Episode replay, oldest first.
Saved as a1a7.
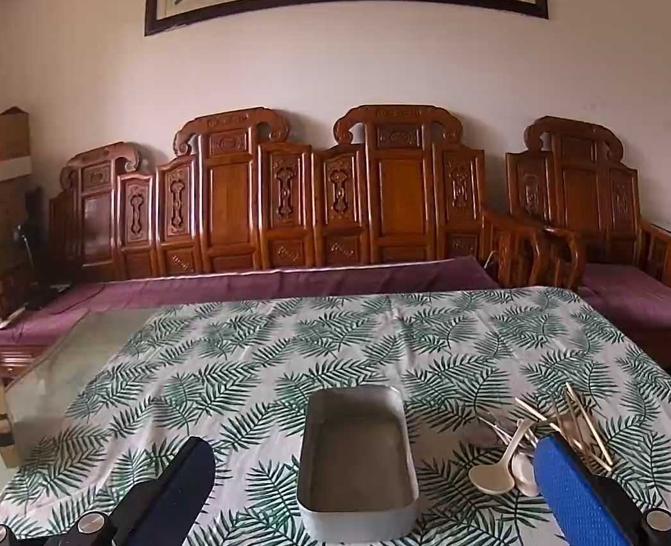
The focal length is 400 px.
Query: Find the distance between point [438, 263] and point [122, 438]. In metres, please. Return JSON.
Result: {"answer_m": 1.27}
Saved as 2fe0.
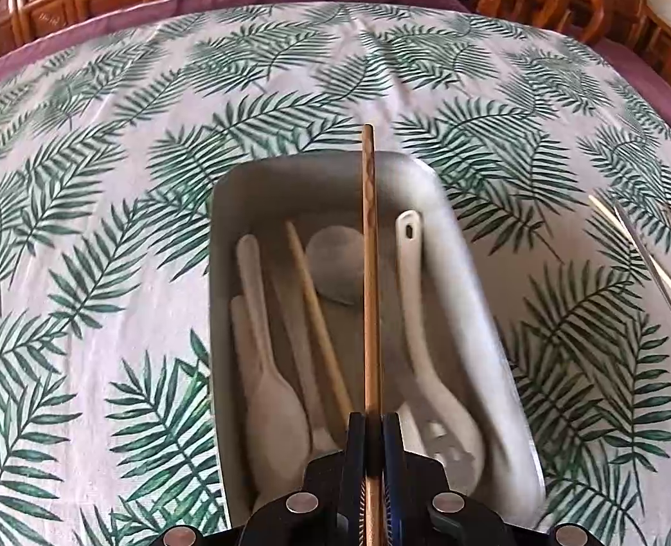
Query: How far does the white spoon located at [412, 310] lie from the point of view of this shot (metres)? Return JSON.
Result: {"answer_m": 0.22}
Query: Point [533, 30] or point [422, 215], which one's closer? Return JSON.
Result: {"answer": "point [422, 215]"}
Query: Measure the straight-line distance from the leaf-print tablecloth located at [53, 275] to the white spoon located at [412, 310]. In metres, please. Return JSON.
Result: {"answer_m": 0.25}
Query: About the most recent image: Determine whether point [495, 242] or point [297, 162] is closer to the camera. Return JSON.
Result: {"answer": "point [297, 162]"}
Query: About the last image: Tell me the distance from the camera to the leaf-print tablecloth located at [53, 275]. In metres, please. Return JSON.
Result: {"answer_m": 0.23}
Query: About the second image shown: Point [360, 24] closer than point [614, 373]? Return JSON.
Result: {"answer": false}
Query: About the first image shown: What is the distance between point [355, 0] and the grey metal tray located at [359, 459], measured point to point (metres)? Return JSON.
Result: {"answer_m": 1.71}
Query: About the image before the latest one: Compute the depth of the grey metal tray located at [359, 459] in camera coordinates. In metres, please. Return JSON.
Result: {"answer_m": 0.45}
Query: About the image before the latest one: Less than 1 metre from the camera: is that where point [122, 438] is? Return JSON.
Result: {"answer": true}
